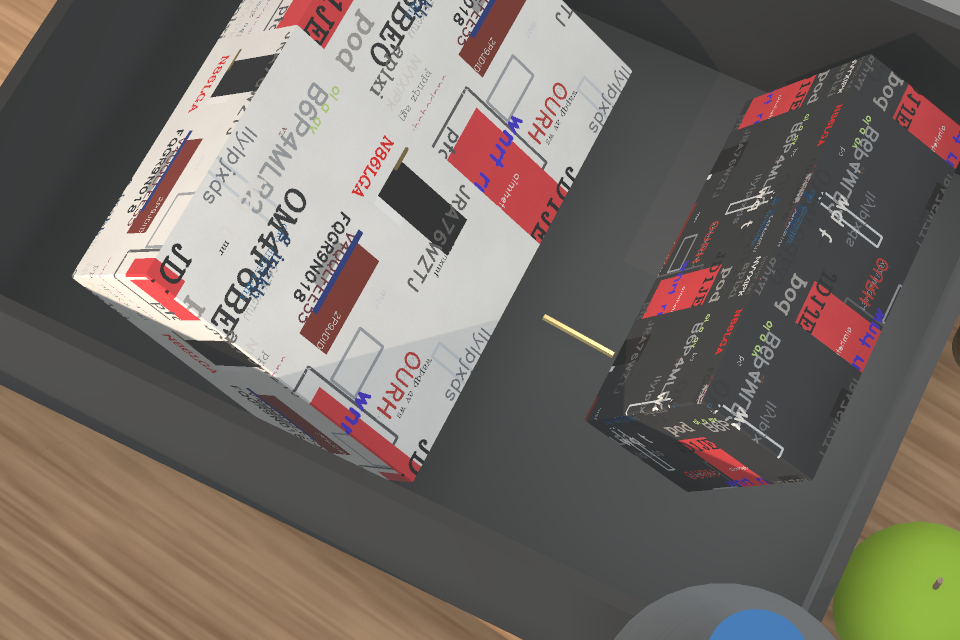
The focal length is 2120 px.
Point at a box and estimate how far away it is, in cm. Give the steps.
Location: (780, 281)
Endpoints: (679, 486), (891, 70)
Size in pixels = sqrt((891 - 679)**2 + (486 - 70)**2) = 467 px
True size ~ 20.3 cm
Distance from the camera = focal length * true size / size in pixels = 2120 * 20.3 / 467 = 92.2 cm
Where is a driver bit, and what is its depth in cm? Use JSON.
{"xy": [578, 335], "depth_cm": 97.4}
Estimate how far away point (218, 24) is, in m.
1.039
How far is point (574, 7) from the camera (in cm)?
104.0
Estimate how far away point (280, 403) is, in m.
0.890
